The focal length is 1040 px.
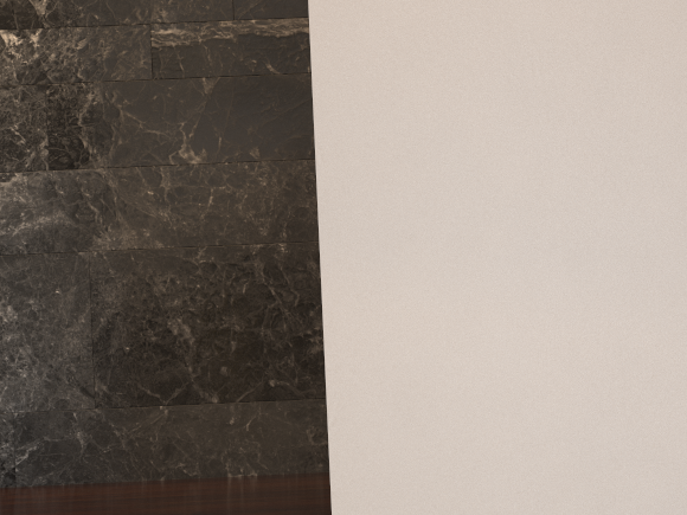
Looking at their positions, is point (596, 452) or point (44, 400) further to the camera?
point (44, 400)

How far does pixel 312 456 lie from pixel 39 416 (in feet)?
1.60

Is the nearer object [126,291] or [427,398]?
[427,398]

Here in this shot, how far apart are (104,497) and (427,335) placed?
99 centimetres

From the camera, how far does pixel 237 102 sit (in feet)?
6.12

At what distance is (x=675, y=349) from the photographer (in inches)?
35.8

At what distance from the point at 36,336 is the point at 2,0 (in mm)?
601

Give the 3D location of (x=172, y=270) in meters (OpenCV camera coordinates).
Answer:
(-0.30, 0.02, 1.85)

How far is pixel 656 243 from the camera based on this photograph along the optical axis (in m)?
0.91

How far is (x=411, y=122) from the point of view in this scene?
2.94 feet

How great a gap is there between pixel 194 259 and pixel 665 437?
3.63 feet

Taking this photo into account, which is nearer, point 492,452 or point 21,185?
point 492,452

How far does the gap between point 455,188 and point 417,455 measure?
0.23 m

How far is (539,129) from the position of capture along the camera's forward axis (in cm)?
91

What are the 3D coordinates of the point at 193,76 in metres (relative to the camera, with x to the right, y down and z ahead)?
(-0.27, -0.32, 1.86)

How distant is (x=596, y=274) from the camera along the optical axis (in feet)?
2.97

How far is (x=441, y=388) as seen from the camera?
0.89 meters

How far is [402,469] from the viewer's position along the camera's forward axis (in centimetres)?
89

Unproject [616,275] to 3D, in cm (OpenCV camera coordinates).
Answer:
(24, 2, 91)

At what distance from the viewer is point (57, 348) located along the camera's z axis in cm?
185

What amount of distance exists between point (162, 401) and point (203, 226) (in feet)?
1.05
